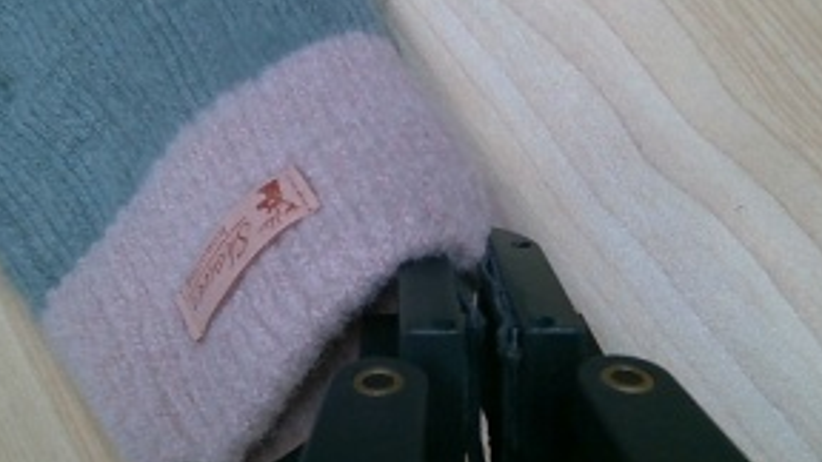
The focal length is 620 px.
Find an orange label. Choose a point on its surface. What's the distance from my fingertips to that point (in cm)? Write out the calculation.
Where the fingertips would meet: at (458, 284), depth ~ 11.2 cm
Orange label: at (283, 201), depth ~ 10.9 cm
Ahead = object depth - fingertip depth = 10.9 - 11.2 = -0.3 cm
Right of the fingertips ~ -3.1 cm
Down from the fingertips ~ -1.5 cm
Straight-line distance = sqrt(ahead**2 + right**2 + down**2) = sqrt((-0.3)**2 + (-3.1)**2 + (-1.5)**2) = 3.5 cm
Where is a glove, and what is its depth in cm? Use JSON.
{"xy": [161, 67], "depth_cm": 13.9}
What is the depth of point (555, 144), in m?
0.146
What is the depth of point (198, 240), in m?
0.114
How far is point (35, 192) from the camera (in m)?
0.127
